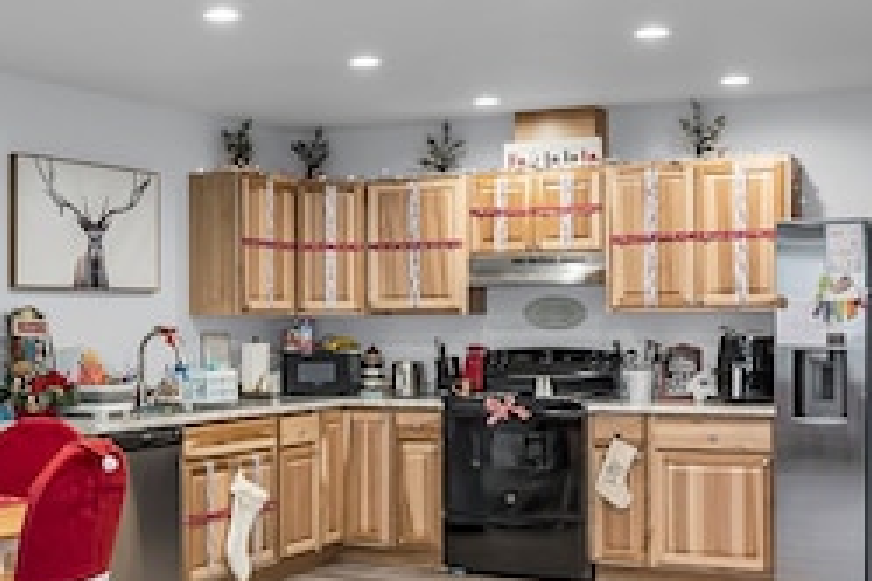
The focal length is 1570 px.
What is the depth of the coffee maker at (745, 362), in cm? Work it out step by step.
Endpoints: (744, 332), (744, 403)
Actual size ≈ 37.2 cm
Size in the image = 403 - 332 = 71 px
Distance = focal length * actual size / size in the image = 1570 * 37.2 / 71 = 822.6 cm
